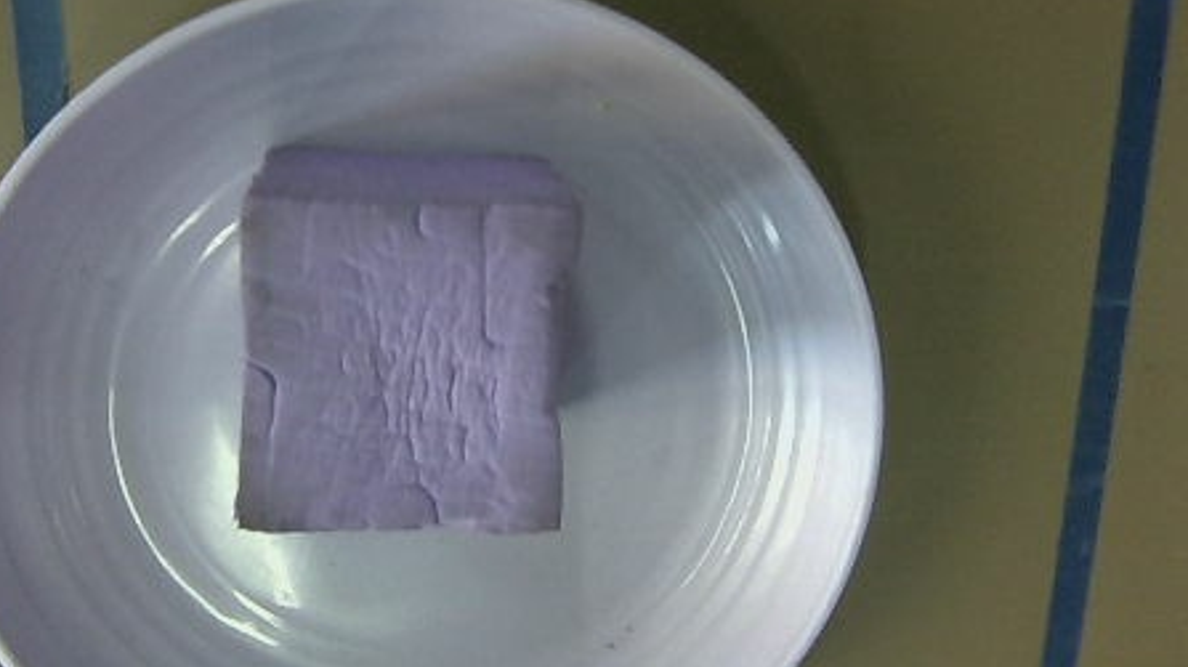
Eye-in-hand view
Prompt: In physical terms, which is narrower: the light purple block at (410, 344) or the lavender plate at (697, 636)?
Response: The light purple block

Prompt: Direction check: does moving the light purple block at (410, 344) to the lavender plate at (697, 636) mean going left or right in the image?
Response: Right

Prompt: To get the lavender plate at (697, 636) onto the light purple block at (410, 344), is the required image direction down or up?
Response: Up

